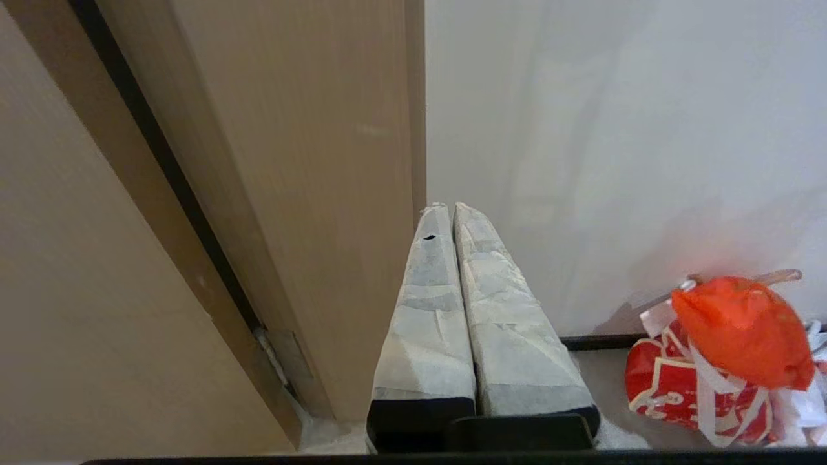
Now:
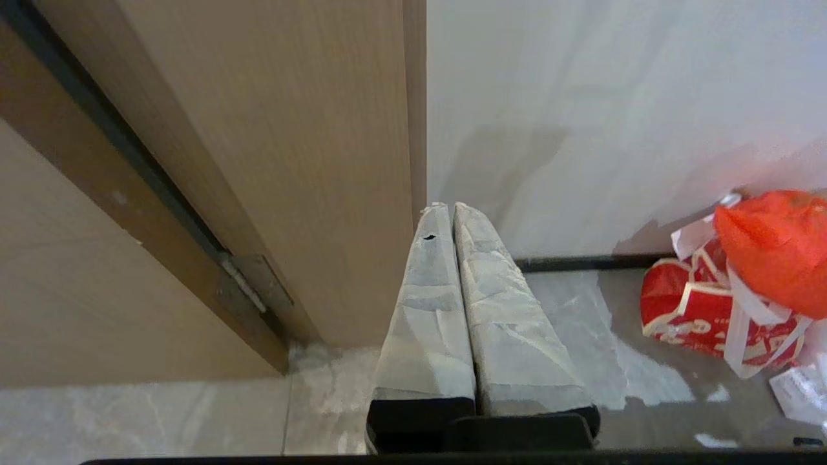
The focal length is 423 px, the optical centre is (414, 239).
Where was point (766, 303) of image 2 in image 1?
[724, 375]
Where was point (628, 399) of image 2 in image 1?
out of view
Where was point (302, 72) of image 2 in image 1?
[341, 195]
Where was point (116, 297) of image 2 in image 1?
[174, 364]
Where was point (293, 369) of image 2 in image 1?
[305, 443]
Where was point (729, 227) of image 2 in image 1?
[684, 306]
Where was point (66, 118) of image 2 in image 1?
[179, 225]
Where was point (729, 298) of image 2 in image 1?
[693, 371]
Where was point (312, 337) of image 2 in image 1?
[325, 412]
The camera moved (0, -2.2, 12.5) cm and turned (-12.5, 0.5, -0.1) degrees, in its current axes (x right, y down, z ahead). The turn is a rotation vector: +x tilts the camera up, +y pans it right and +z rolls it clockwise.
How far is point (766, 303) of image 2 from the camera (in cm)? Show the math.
Same point in image 1: (724, 375)
Lens distortion: small
Corrected for the turn = (724, 375) rotated by (12.5, -0.5, 0.1) degrees = (705, 278)
Parallax in x = 705 - 766 = -61 px
Pixels from centre = 705 - 414 = 291 px
Depth = (focal length * move right - pixels from centre * move ahead) / parallax = (423 * 0 - 291 * 12.5) / (-61) = (0 - 3637.5) / (-61) = -3637.5 / (-61) = 59.6 cm
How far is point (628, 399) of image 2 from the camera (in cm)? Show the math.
Same point in image 1: out of view, so can't triangulate
Depth ≈ 75.3 cm
